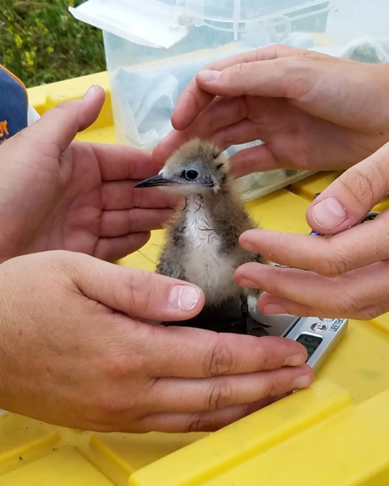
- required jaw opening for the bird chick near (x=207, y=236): 4.8 cm.
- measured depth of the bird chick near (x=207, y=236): 49.8 cm.
